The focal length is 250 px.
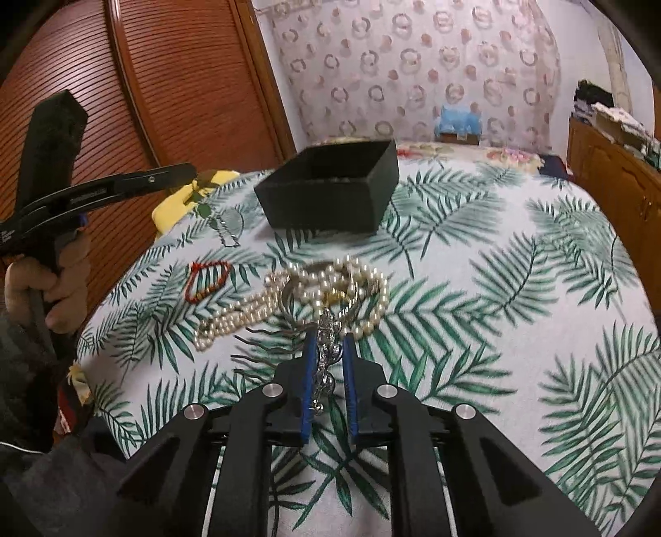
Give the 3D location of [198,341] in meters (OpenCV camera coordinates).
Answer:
(-0.110, 0.053, 0.190)

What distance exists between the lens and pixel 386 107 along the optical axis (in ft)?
5.526

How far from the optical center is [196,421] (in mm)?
60

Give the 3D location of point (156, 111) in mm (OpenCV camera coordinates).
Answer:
(-646, -626, 632)

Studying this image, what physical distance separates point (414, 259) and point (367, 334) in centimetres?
7.9

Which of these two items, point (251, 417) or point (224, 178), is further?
point (224, 178)

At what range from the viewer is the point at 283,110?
190.9 centimetres

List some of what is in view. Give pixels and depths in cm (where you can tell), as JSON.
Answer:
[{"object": "silver hair comb", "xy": [326, 351]}, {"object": "slatted wooden door", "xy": [145, 103], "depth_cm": 57.4}, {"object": "bangle", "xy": [331, 285]}, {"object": "red bracelet", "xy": [209, 277]}]

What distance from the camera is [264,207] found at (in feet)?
0.881

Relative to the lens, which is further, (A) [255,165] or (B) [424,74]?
(B) [424,74]

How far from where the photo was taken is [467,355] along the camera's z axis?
0.440ft

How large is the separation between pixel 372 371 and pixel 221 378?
0.123 m

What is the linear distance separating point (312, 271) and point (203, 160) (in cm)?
101.8

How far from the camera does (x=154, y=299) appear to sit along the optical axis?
25.5 centimetres

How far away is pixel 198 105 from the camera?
791 millimetres

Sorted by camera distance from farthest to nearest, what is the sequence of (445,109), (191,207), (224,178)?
(445,109) → (224,178) → (191,207)

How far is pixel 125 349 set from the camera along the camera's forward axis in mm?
204

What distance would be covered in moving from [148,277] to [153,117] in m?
0.789
